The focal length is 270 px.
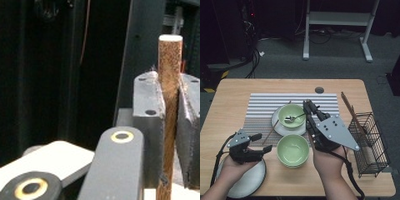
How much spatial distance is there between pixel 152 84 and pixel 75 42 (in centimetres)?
145.6

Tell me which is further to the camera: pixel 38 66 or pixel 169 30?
pixel 169 30

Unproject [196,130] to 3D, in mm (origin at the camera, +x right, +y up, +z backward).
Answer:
(28, -9, -75)

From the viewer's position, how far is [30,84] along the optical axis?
4.752 ft

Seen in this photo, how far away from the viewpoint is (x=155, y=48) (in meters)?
1.55

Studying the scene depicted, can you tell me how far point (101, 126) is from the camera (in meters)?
1.68

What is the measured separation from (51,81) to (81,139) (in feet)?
1.47

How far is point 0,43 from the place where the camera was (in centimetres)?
124.8

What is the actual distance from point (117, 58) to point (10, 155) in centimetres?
75.2

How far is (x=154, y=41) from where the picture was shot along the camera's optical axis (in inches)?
60.79

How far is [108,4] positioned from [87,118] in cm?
70.1

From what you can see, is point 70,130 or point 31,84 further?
point 70,130

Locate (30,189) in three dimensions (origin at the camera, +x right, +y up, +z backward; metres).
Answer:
(-0.014, -0.019, -0.061)

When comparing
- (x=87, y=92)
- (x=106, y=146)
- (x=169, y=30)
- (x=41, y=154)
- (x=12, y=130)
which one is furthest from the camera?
(x=169, y=30)

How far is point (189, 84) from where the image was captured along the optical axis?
0.09 meters

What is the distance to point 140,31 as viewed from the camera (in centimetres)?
157.0

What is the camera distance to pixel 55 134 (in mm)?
1699

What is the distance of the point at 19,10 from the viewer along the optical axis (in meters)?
1.27

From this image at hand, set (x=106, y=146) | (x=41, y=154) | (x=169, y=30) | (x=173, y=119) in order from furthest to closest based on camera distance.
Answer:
(x=169, y=30) > (x=41, y=154) > (x=173, y=119) > (x=106, y=146)

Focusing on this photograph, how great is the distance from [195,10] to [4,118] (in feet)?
4.79

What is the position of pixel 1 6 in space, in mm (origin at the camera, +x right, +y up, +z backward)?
(-413, 401, -1203)

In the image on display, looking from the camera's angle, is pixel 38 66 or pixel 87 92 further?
pixel 87 92

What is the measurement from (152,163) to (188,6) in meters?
1.99
